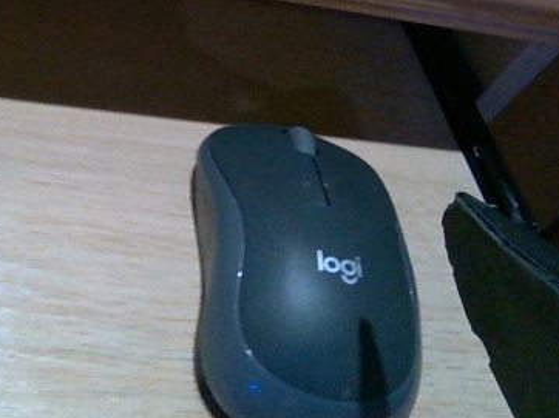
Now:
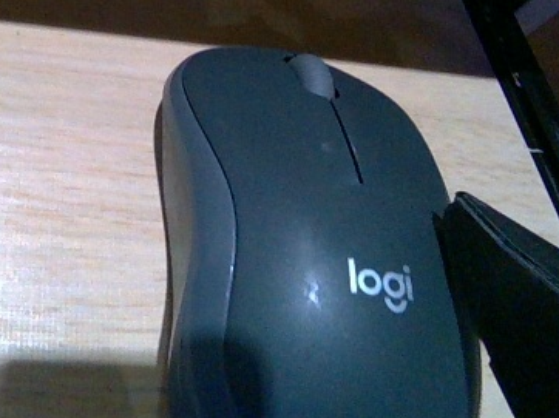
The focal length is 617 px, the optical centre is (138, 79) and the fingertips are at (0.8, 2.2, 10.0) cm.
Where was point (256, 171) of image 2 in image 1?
[259, 199]
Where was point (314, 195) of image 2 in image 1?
[297, 213]
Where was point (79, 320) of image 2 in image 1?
[139, 311]
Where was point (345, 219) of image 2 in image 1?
[317, 227]
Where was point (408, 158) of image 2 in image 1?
[368, 193]
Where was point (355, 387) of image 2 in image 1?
[322, 325]
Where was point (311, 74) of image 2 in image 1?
[299, 139]
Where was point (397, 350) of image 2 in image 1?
[351, 307]
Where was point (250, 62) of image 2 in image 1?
[257, 133]
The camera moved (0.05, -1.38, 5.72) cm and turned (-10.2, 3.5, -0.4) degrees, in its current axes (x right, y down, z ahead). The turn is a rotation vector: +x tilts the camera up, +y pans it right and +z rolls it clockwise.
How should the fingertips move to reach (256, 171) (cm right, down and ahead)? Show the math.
Match in image 1: (259, 199)
Lens distortion: small
Corrected for the turn = (259, 199) rotated by (10.2, -3.5, 0.4) degrees = (218, 88)
Shift in y = 88 - 171 = -83 px
Pixels from centre = 88 - 79 = 9 px
Depth = (focal length * move down - pixels from centre * move ahead) / shift = (617 * (-1.38) - 9 * 5.72) / (-83) = (-851.46 - 51.48) / (-83) = -902.94 / (-83) = 10.9 cm
Right of the camera = (x - centre x) * depth / focal length = (256 - 138) * 10.9 / 617 = 2.1 cm
Down from the camera = (y - centre y) * depth / focal length = (171 - 79) * 10.9 / 617 = 1.6 cm
From the fingertips = (right, down, depth) - fingertips = (2.1, 1.6, 10.9) - (0.8, 2.2, 10.0) = (1.3, -0.6, 0.9) cm
Is that point where the fingertips would close? maybe
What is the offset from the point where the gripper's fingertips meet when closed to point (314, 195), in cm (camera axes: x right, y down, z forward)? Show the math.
Match in image 1: (297, 213)
Lens distortion: small
Corrected for the turn = (297, 213) rotated by (10.2, -3.5, 0.4) degrees = (254, 101)
Shift in y = 101 - 195 = -94 px
Pixels from centre = 101 - 79 = 22 px
Depth = (focal length * move down - pixels from centre * move ahead) / shift = (617 * (-1.38) - 22 * 5.72) / (-94) = (-851.46 - 125.84) / (-94) = -977.3 / (-94) = 10.4 cm
Right of the camera = (x - centre x) * depth / focal length = (314 - 138) * 10.4 / 617 = 3.0 cm
Down from the camera = (y - centre y) * depth / focal length = (195 - 79) * 10.4 / 617 = 2.0 cm
From the fingertips = (right, down, depth) - fingertips = (3.0, 2.0, 10.4) - (0.8, 2.2, 10.0) = (2.2, -0.2, 0.4) cm
Is that point where the fingertips would close? maybe
